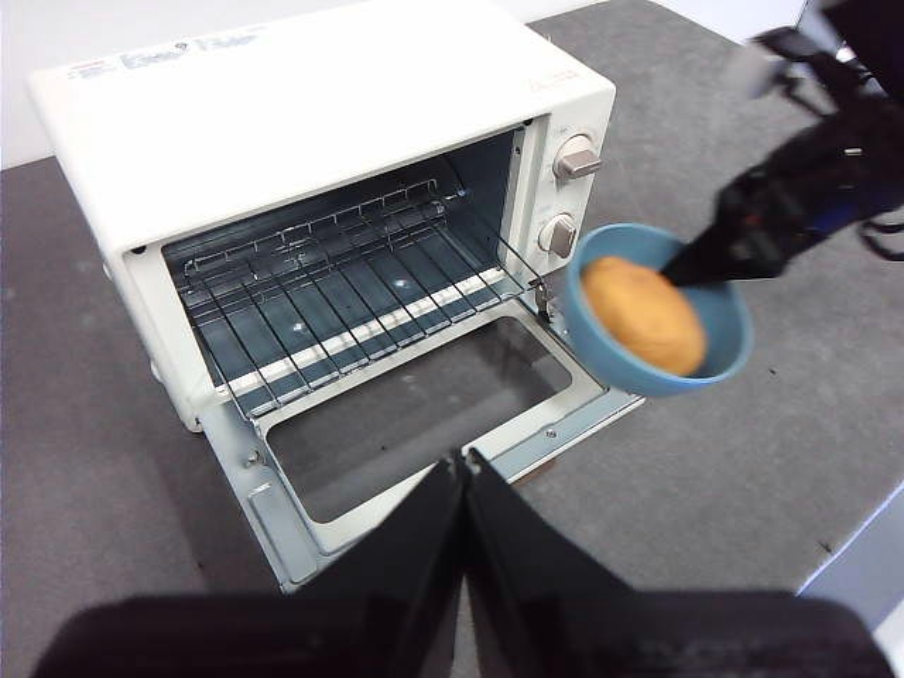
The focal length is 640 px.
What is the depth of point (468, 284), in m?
0.546
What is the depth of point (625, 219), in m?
0.697
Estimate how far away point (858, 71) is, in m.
0.337
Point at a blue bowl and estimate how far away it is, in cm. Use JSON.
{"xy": [639, 243], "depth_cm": 46.8}
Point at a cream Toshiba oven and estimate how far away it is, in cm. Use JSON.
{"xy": [382, 165], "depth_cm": 39.6}
